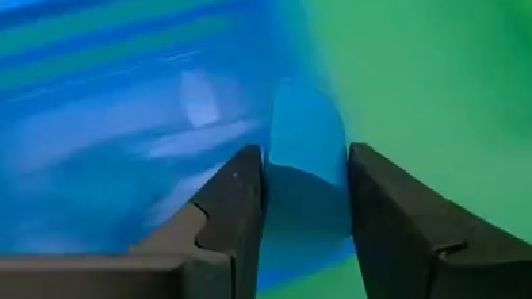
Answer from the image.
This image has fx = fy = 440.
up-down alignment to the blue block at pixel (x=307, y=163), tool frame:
1.2 centimetres up.
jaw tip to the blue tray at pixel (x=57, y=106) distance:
12.9 centimetres.
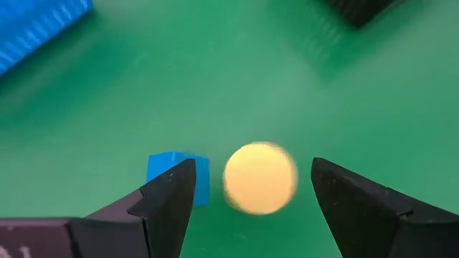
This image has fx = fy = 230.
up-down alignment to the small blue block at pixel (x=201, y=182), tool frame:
2.2 centimetres down.
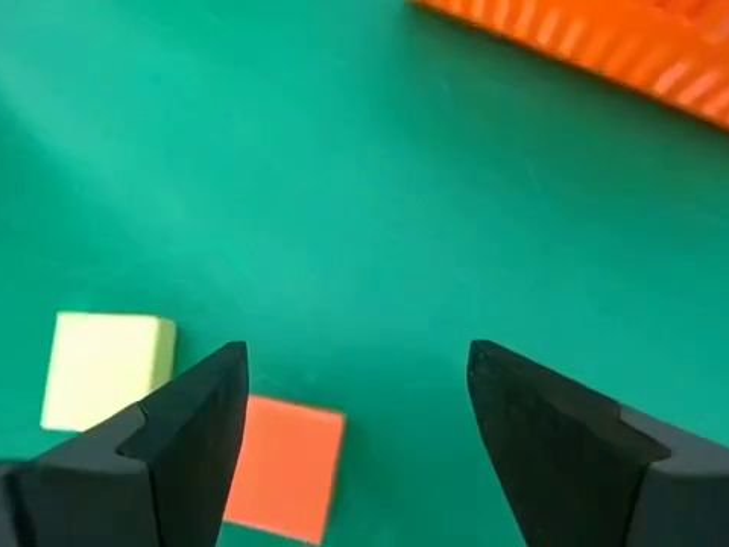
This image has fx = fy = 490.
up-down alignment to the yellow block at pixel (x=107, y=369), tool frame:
1.4 centimetres down.
